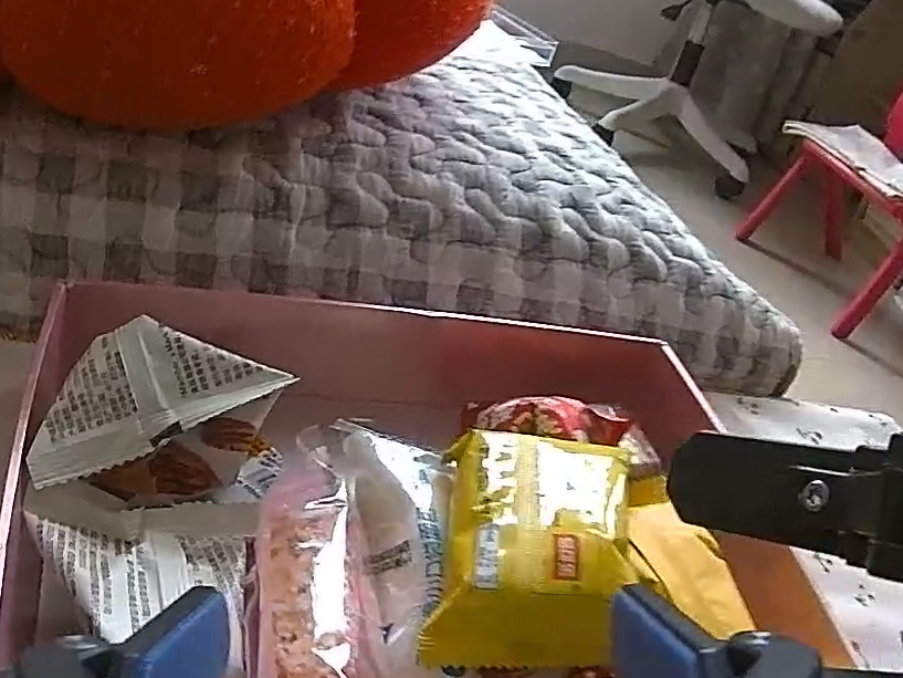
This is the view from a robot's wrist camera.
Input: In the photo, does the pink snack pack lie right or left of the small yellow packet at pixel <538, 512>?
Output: left
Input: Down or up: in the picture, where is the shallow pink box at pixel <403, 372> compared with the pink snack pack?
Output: up
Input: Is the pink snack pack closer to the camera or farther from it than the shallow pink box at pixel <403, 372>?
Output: closer
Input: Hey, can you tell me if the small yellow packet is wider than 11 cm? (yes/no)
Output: no
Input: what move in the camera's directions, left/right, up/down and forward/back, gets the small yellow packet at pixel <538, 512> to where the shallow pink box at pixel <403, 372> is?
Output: left: 4.1 cm, up: 4.5 cm and forward: 8.9 cm
